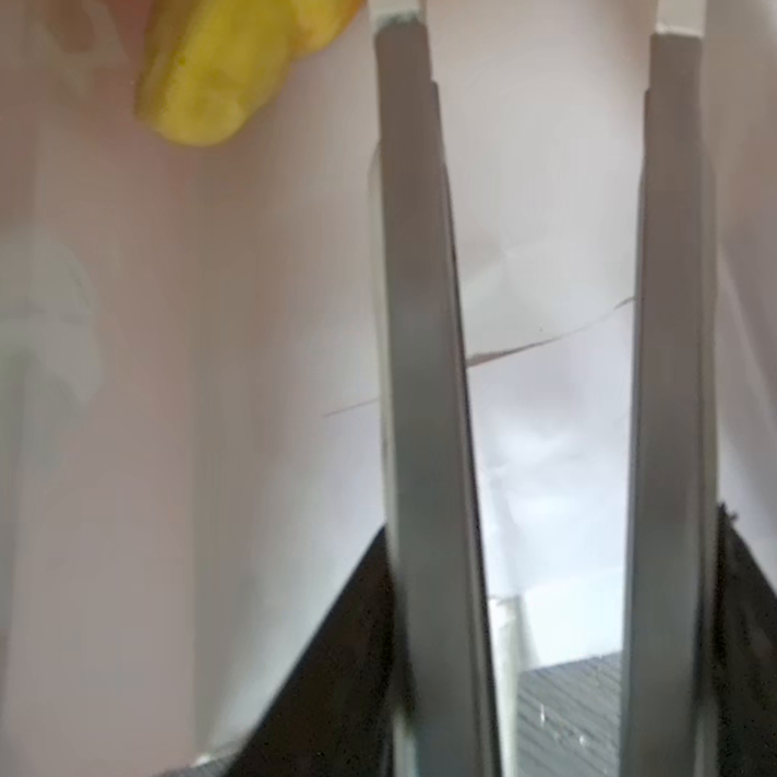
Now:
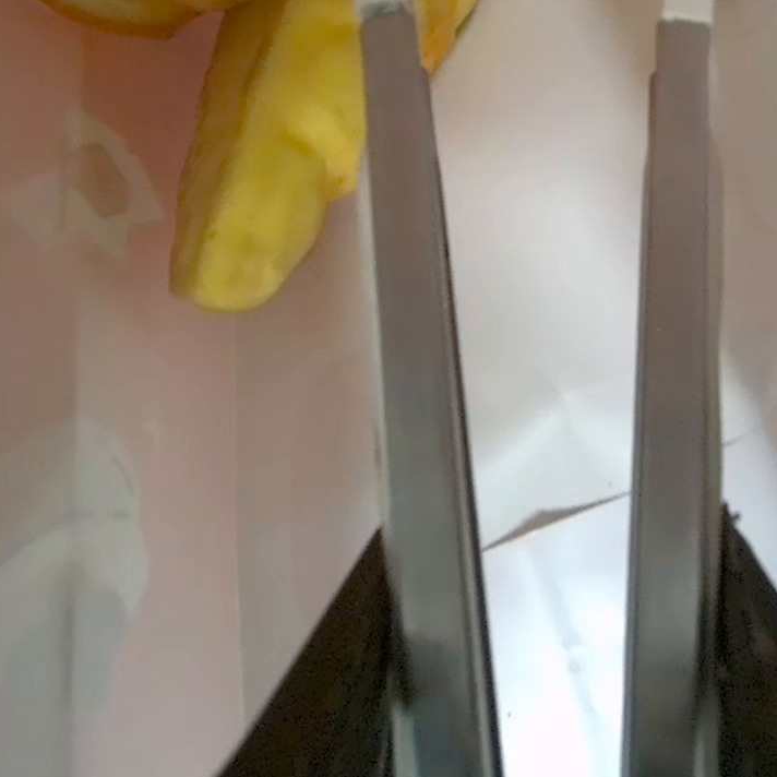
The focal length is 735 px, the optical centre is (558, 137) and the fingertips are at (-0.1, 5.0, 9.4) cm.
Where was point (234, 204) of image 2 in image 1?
[204, 34]
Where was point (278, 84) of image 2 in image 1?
out of view
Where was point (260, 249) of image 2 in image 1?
[227, 82]
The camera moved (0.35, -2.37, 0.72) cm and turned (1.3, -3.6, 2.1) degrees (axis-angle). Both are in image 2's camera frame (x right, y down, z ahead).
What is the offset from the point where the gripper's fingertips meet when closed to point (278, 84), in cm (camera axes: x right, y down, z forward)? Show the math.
Same point in image 1: out of view, so can't triangulate
Depth ~ 14.6 cm
Right of the camera = (x - centre x) * depth / focal length = (278 - 558) * 14.6 / 735 = -5.6 cm
Down from the camera = (y - centre y) * depth / focal length = (84 - 137) * 14.6 / 735 = -1.1 cm
From the fingertips = (right, down, depth) - fingertips = (-5.6, -1.1, 14.6) - (-0.1, 5.0, 9.4) = (-5.5, -6.1, 5.2) cm
Between the fingers? no
